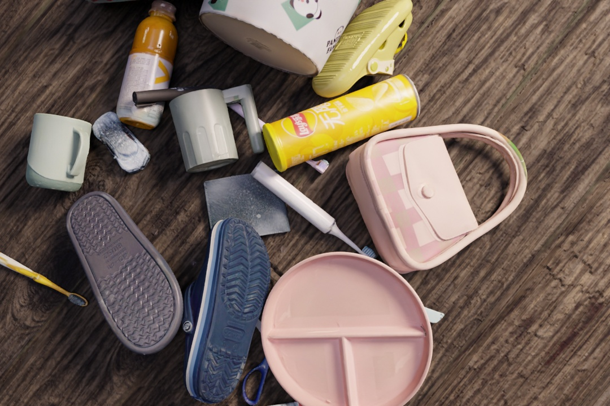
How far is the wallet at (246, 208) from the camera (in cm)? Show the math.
Edges: (205, 203), (285, 204)
Actual size parallel to the image plane ≈ 12.0 cm
Size in pixels = sqrt((285 - 205)^2 + (204 - 203)^2) = 80 px
Focal length ≈ 520 px
Distance from the camera = focal length * actual size / size in pixels = 520 * 12.0 / 80 = 78.0 cm
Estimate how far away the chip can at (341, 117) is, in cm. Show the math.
Edges: (266, 149), (418, 92)
Actual size parallel to the image plane ≈ 22.8 cm
Size in pixels = sqrt((418 - 266)^2 + (149 - 92)^2) = 162 px
Distance from the camera = focal length * actual size / size in pixels = 520 * 22.8 / 162 = 73.2 cm
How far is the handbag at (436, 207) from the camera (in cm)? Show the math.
Edges: (346, 178), (526, 178)
Actual size parallel to the image plane ≈ 25.2 cm
Size in pixels = 526 - 346 = 180 px
Distance from the camera = focal length * actual size / size in pixels = 520 * 25.2 / 180 = 72.8 cm
